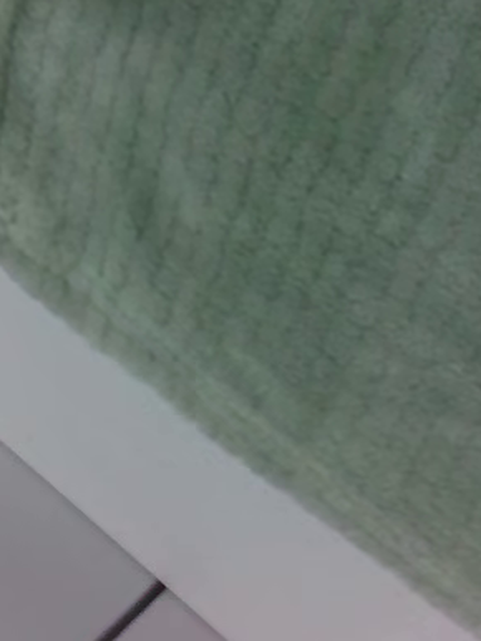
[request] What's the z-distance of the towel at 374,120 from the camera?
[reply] 22.5cm
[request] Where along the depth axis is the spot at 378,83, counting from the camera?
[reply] 22.1cm
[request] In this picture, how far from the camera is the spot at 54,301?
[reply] 31.2cm
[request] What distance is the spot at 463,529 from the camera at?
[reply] 25.7cm
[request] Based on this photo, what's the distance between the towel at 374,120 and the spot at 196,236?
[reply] 6.4cm
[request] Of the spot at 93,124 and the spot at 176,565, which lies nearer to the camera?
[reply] the spot at 93,124
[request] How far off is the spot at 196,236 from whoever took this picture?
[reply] 26.8cm
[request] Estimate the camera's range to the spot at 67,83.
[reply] 27.3cm
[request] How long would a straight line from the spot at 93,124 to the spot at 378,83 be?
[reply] 8.8cm
